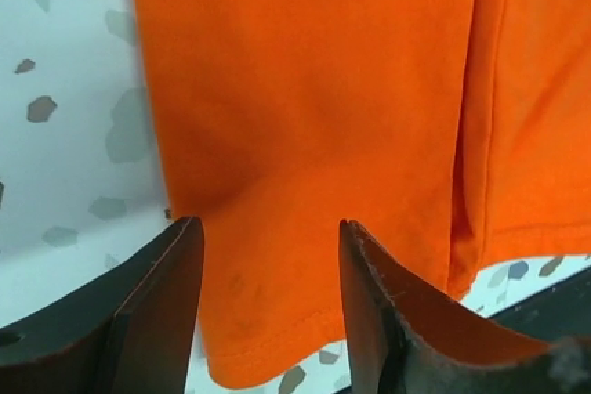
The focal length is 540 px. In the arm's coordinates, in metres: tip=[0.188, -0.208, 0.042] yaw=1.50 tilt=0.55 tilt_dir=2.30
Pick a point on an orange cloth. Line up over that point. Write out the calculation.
Orange cloth: at (408, 3)
Where the gripper would land: (237, 179)
Gap right in the image ≈ 0.058 m
Gap up in the image ≈ 0.051 m
Image right, in the arm's axes = (cos(yaw), sin(yaw)) = (cos(1.50), sin(1.50)) = (0.071, 0.997)
Image up, in the arm's axes = (-sin(yaw), cos(yaw)) = (-0.997, 0.071)
Move = gap right * image right + gap up * image up = 0.058 * (0.071, 0.997) + 0.051 * (-0.997, 0.071) = (-0.047, 0.061) m
New position = tip + move = (0.188, -0.208) + (-0.047, 0.061) = (0.141, -0.147) m
Length of the move = sqrt((-0.047)^2 + 0.061^2) = 0.077 m
Lined up before the move (within 0.02 m)? 0.077 >= 0.02, so no
